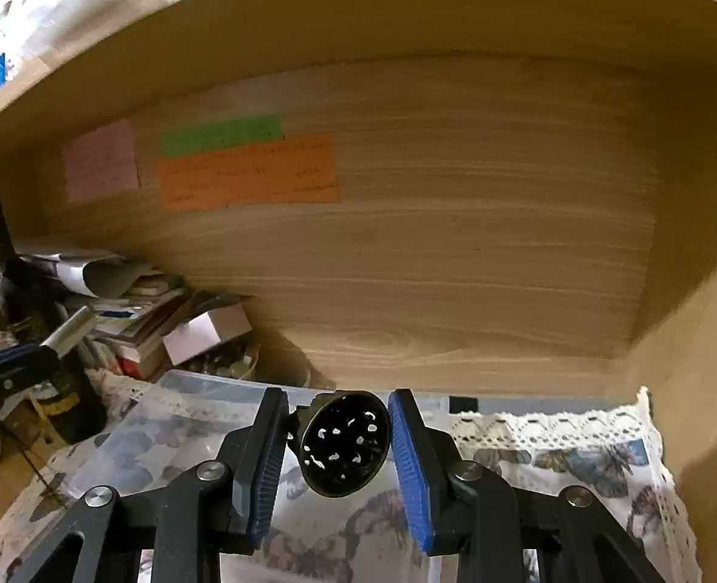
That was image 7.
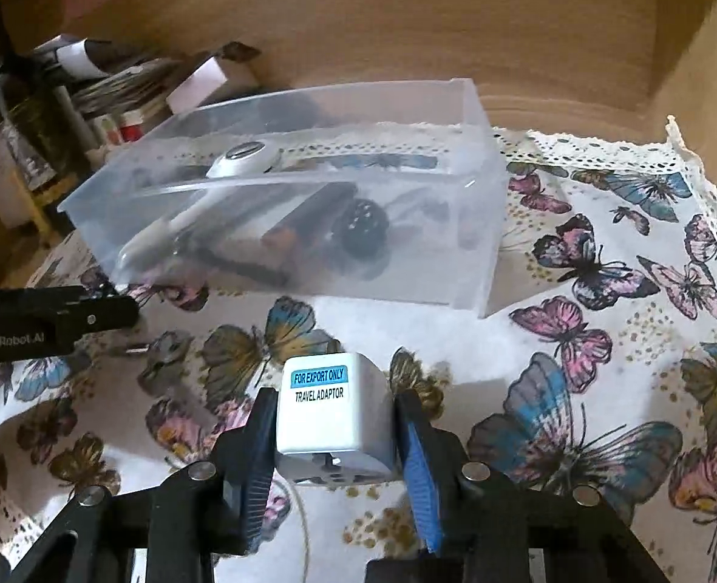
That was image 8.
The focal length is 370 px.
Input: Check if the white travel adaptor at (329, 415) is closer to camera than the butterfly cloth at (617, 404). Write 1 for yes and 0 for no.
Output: 1
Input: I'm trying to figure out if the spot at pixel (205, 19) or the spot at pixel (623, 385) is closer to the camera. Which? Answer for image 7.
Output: the spot at pixel (205, 19)
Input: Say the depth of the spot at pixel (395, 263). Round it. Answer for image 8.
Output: approximately 17 centimetres
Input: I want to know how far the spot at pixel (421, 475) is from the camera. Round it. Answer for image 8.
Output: approximately 8 centimetres
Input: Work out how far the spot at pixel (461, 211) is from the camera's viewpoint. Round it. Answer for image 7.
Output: approximately 33 centimetres
